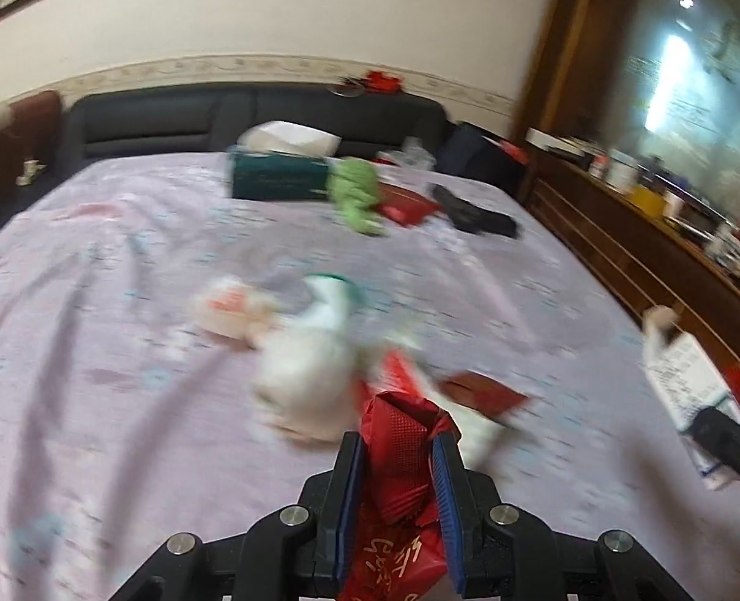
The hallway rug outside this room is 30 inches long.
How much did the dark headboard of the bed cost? I can't tell what the headboard cost from a photo.
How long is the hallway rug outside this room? The hallway rug is 30 inches long.
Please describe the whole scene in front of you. I see a bed with a pale, patterned sheet and a dark padded headboard against a light wall. Assorted items are scattered over the bed, and my gripper is holding something red and crumpled. On the right, a wooden dresser with a mirror has many small items on top.
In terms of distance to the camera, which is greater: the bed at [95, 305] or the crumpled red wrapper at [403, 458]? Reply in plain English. The bed.
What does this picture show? It shows a gripper holding a red crumpled item above a bed littered with assorted objects, beside a wooden dresser.
